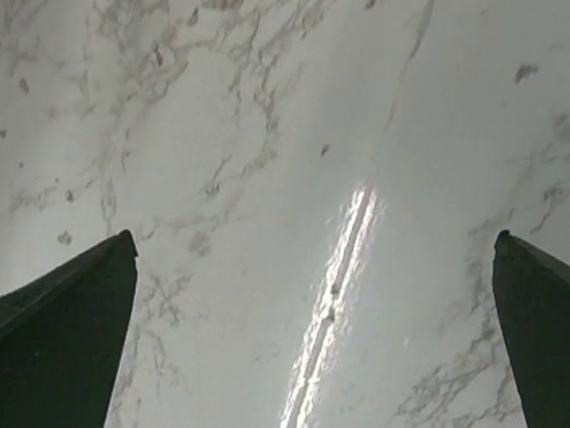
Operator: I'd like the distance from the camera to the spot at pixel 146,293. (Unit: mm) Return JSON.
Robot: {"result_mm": 359}
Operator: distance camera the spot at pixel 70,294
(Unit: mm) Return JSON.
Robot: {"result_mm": 115}
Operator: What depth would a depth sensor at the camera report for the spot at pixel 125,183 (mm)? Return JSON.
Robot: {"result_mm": 369}
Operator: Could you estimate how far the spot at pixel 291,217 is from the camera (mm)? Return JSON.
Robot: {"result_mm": 326}
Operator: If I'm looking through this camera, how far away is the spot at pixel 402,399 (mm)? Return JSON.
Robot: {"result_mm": 298}
